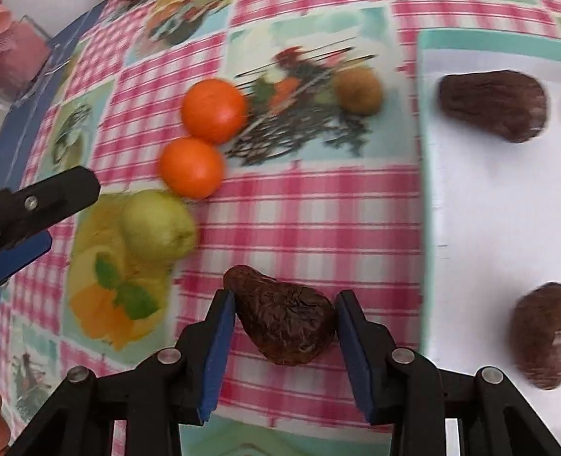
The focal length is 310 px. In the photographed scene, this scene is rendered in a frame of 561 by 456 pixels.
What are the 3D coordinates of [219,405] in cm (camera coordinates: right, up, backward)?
(-3.1, -9.2, -13.8)

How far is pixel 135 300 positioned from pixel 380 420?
0.519ft

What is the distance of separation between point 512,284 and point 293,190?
116 millimetres

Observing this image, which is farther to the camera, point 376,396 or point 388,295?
point 388,295

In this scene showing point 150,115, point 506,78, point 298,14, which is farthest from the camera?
point 150,115

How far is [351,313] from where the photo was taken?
98 millimetres

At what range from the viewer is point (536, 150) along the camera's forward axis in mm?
111

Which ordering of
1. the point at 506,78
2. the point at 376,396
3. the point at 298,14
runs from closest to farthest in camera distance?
the point at 376,396, the point at 506,78, the point at 298,14

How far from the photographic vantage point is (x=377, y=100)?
13.8cm

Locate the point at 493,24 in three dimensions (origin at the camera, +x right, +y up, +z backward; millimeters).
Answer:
(136, 128, -129)

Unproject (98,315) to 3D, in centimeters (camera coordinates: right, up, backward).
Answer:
(-12.5, -6.1, -18.1)

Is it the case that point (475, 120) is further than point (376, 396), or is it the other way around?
point (475, 120)

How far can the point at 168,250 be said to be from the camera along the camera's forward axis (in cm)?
13.9

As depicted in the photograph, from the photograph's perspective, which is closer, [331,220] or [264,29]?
[331,220]

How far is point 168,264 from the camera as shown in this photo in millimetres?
170

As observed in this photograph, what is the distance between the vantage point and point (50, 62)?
1.239 feet

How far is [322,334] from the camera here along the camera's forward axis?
0.355ft

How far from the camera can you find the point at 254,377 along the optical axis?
0.449ft

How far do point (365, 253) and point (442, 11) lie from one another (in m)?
0.166

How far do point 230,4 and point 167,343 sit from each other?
0.872 ft

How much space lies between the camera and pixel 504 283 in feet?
0.347

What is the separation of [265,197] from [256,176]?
1.4cm

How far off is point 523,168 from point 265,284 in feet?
0.435
